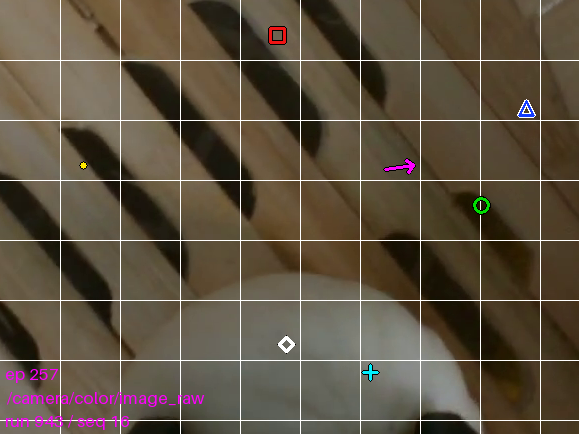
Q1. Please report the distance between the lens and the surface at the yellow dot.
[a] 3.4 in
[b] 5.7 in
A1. b

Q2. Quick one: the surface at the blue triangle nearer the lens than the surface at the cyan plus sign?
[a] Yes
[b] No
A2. b

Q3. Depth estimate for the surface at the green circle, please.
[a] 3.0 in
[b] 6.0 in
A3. b

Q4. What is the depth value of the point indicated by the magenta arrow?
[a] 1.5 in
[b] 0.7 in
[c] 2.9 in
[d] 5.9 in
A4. d

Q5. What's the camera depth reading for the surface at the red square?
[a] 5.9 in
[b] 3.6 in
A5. a

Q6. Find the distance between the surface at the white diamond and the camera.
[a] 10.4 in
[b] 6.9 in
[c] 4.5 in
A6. c

